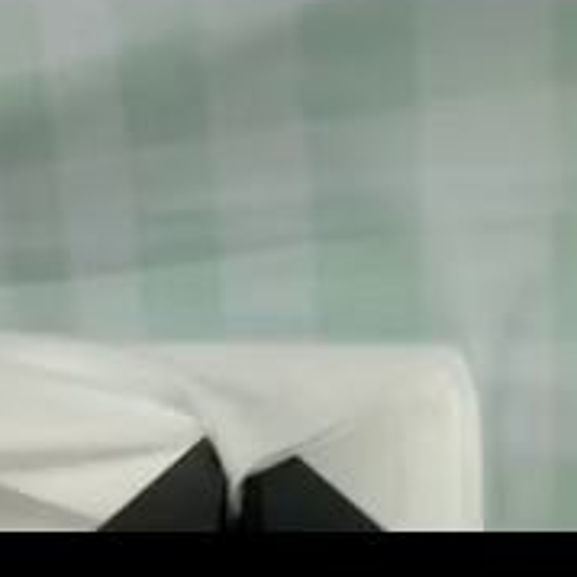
farther from camera (pixel (369, 40) vs pixel (169, 201)): Pixel (169, 201)
camera range to pixel (359, 56): 250 mm
Distance (pixel (546, 124), pixel (369, 40)): 63 mm
viewer distance to pixel (188, 278): 305 mm
z offset pixel (107, 204) from pixel (565, 211): 83 mm
pixel (546, 124) depth estimate: 229 mm
